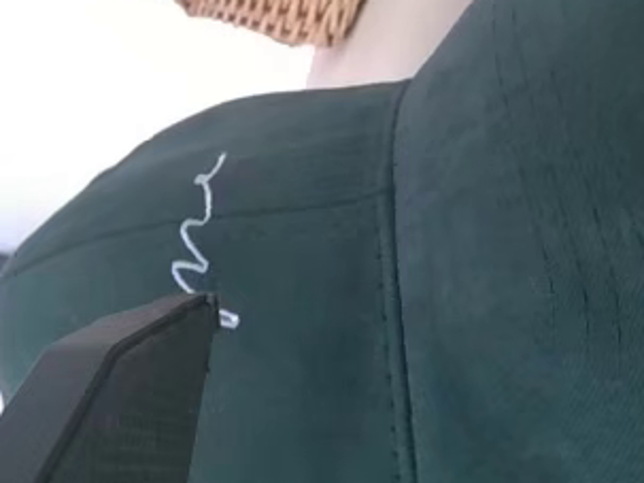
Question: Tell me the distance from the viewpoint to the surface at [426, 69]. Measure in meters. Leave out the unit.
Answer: 0.174

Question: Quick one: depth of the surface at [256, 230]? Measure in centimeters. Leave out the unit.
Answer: 16.7

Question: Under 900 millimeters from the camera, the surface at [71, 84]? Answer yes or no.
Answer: Yes.

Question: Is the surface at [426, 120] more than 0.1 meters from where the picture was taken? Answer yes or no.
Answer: Yes.

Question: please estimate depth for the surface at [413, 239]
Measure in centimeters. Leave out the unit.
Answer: 15.1

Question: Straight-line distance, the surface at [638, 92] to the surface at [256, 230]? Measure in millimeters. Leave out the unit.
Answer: 81

